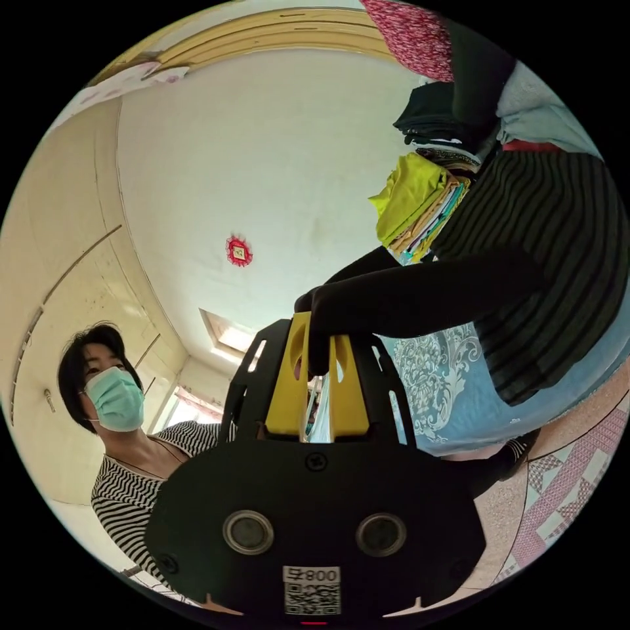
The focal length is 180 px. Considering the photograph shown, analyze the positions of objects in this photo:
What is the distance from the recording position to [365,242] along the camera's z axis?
1.32 metres

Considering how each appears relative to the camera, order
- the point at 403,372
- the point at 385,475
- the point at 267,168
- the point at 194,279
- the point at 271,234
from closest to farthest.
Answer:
the point at 385,475
the point at 403,372
the point at 267,168
the point at 271,234
the point at 194,279

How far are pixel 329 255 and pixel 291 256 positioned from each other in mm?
345

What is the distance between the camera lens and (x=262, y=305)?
84.89 inches

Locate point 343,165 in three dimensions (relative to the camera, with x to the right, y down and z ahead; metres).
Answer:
(0.170, -1.009, 0.936)

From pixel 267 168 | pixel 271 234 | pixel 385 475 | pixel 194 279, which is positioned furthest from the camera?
pixel 194 279

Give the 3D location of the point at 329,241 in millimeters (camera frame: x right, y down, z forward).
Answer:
(94, -633, 1386)

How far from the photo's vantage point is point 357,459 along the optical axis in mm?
45

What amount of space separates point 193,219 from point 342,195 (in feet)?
4.81

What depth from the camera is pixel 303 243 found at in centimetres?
144.8

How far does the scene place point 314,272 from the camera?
5.403ft

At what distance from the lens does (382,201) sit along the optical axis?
2.598 feet

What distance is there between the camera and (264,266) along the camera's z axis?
1722mm

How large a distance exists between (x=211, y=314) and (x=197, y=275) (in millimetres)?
873

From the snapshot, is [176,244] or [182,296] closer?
[176,244]

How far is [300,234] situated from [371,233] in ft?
1.82

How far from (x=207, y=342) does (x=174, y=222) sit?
2.60m

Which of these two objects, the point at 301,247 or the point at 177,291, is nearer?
the point at 301,247

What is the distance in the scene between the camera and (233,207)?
1.30 meters

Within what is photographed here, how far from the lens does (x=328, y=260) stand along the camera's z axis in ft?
5.00

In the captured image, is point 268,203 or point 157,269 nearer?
point 268,203

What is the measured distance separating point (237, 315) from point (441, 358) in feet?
8.21

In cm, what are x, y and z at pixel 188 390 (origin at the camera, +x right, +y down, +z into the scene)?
(-335.6, 182.0, 391.5)
